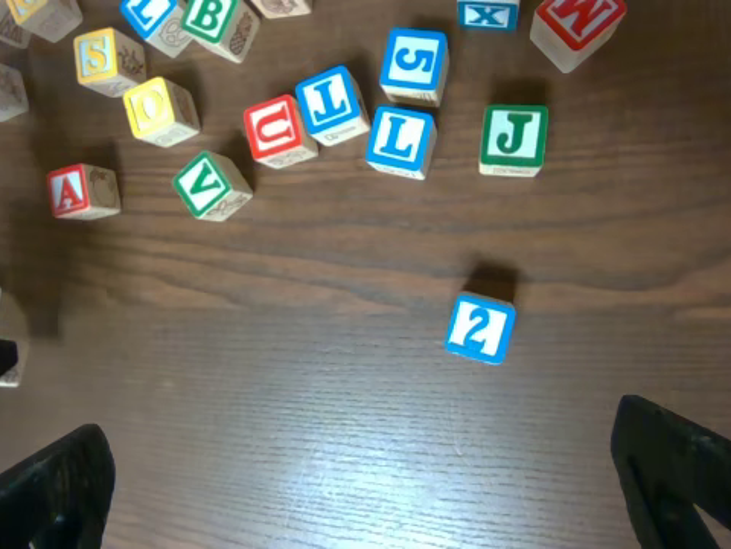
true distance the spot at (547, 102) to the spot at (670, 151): 2.6 inches.
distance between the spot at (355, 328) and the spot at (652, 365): 6.3 inches.
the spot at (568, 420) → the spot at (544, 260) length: 3.5 inches.
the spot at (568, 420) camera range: 10.7 inches.
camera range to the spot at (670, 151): 10.1 inches.
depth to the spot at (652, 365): 10.3 inches.
